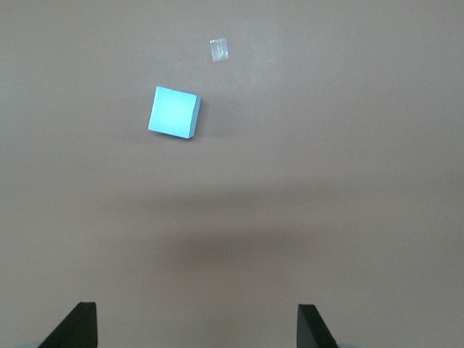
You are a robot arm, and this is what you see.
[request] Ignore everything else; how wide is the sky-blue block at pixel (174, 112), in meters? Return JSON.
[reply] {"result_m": 0.065}
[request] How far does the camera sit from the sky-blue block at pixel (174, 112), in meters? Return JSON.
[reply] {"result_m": 0.485}
